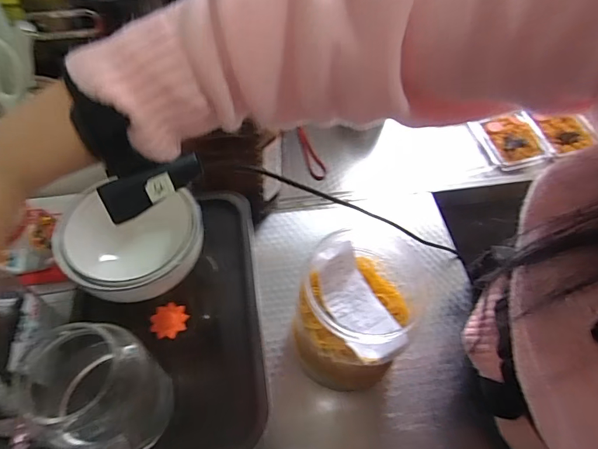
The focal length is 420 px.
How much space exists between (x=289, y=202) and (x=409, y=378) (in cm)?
29.5

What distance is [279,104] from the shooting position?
0.858ft

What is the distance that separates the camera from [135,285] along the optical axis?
14.18 inches

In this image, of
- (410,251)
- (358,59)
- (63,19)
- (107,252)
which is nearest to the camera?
(358,59)

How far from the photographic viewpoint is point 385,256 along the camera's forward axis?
0.60 meters

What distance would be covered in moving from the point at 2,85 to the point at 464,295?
0.59m

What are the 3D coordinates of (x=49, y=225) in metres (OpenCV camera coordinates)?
(-0.258, 0.002, 0.435)

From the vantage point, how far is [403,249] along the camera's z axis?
1.983 ft

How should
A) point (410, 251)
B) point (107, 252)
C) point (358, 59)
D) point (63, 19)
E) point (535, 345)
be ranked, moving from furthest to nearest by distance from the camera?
point (410, 251)
point (63, 19)
point (107, 252)
point (535, 345)
point (358, 59)

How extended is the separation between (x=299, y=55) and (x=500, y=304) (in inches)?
12.91

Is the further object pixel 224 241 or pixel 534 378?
pixel 224 241

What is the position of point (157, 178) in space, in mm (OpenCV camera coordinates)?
(-96, -32, 287)

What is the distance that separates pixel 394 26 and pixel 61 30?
435 millimetres

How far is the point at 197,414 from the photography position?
0.40m

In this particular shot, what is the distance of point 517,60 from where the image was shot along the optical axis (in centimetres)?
20.9

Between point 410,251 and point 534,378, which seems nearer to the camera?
point 534,378

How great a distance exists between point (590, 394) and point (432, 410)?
26.9cm

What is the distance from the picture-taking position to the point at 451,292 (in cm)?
56.9

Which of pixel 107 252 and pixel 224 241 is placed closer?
pixel 107 252

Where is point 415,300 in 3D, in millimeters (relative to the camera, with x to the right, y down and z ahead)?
(157, 102, 564)

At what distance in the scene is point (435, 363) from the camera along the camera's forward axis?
0.51m

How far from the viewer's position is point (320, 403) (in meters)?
0.59

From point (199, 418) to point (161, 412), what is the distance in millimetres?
62
